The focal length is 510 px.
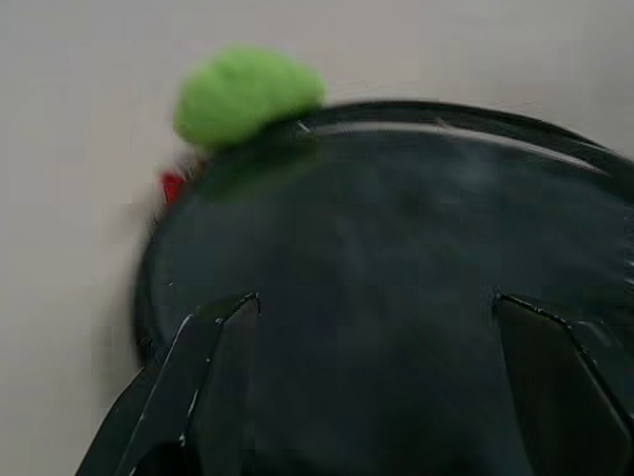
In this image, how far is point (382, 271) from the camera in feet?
0.584

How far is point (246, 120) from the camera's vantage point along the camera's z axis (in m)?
0.210

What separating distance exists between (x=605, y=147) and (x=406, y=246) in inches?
4.59

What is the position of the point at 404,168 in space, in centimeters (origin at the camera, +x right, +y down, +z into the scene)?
(3.7, -3.0, 21.6)

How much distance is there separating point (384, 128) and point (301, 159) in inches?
1.58

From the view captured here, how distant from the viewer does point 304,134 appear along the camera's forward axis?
22.6 cm

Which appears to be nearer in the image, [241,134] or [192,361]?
[192,361]

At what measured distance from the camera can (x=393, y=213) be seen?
200 mm

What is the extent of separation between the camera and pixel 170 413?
2.46 inches

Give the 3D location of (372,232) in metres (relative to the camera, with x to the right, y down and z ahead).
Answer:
(0.021, -0.002, 0.193)

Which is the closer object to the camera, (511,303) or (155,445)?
(155,445)

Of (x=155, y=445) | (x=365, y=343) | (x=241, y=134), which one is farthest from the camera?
(x=241, y=134)

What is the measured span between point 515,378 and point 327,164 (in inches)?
5.54

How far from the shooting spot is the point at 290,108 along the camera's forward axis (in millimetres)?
222

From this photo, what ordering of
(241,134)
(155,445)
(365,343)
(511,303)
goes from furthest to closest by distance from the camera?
1. (241,134)
2. (365,343)
3. (511,303)
4. (155,445)

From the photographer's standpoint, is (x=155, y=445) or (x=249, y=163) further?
(x=249, y=163)

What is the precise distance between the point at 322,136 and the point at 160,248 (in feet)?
0.284

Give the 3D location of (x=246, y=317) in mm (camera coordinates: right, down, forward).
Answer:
(-13, 15, 92)

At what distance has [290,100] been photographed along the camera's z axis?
0.219 meters

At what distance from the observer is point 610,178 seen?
20.6cm

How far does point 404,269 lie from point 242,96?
0.093 metres

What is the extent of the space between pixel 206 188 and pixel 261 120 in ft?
0.120

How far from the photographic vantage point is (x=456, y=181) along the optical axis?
0.210 meters
